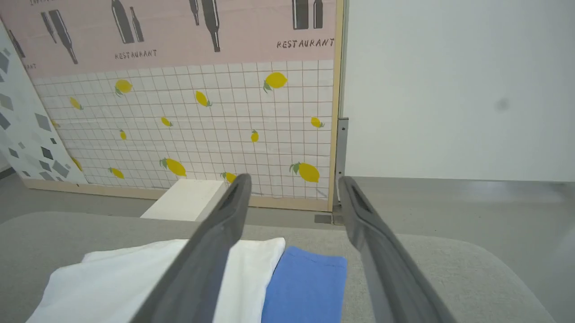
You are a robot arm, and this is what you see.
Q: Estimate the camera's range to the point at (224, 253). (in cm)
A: Its depth is about 7.5 cm.
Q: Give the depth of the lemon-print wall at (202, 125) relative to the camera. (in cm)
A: I'd say 85.4 cm.
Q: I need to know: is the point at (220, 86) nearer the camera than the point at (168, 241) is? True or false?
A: False.
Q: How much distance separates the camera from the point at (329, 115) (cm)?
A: About 75.5 cm from the camera.
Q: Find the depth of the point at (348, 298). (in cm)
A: Its depth is about 29.8 cm.
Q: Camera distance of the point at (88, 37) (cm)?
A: 74.8 cm, roughly.
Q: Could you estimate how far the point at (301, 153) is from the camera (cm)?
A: It's 84.0 cm away.
